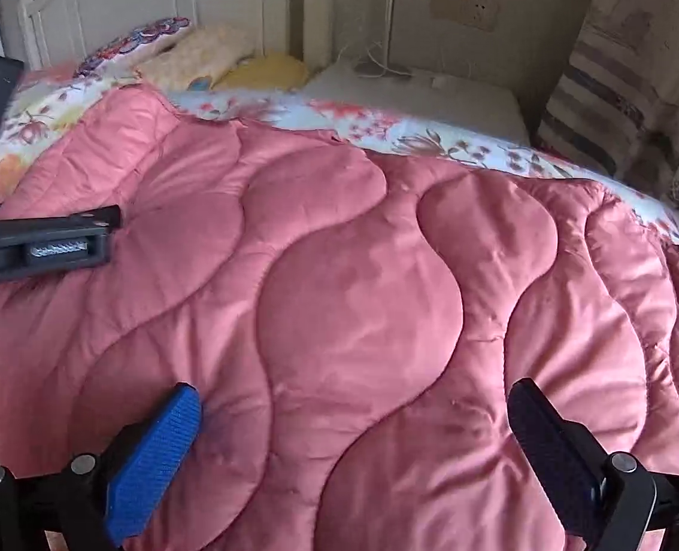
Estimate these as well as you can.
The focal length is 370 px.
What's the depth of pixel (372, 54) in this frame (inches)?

34.1 inches

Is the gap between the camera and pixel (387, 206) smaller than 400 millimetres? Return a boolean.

true

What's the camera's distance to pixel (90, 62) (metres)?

0.683 metres

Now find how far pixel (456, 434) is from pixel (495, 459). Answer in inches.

0.6 inches

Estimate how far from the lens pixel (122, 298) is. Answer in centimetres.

13.4 centimetres

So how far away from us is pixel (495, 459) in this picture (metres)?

0.099 metres

